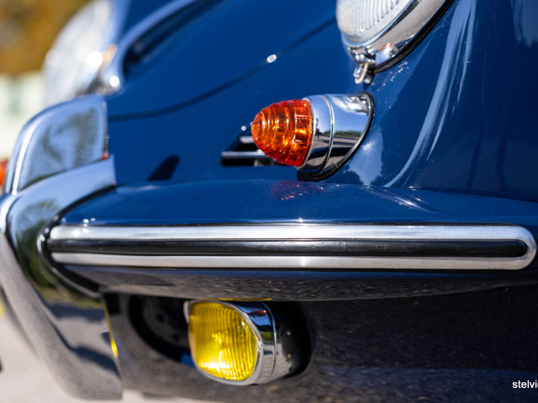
Prompt: What would you say the width of the amber turn signal light at pixel (284, 131) is, in m?
Response: I'd put it at 0.063 m.

